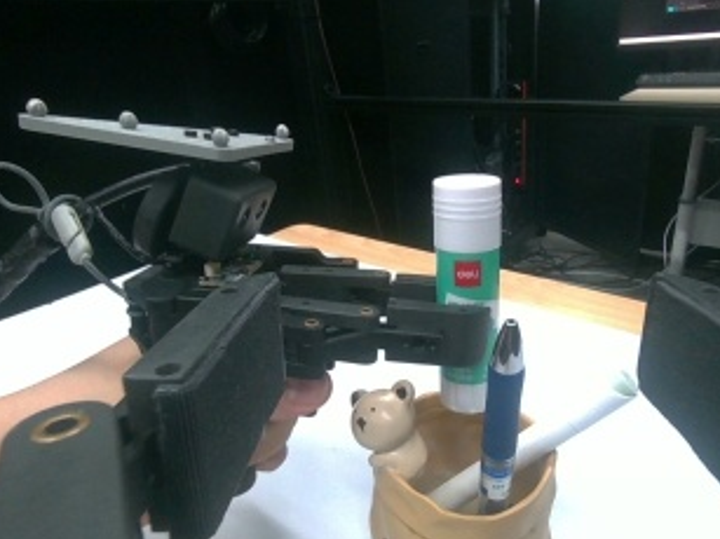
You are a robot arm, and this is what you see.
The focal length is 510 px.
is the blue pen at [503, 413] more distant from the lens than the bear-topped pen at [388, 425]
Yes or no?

no

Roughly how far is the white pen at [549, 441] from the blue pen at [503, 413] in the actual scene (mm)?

50

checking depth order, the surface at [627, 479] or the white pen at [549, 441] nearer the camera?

white pen at [549, 441]

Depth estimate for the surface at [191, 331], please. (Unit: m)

0.076

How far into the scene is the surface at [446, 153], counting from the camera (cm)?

158.3

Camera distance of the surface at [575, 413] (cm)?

18.5

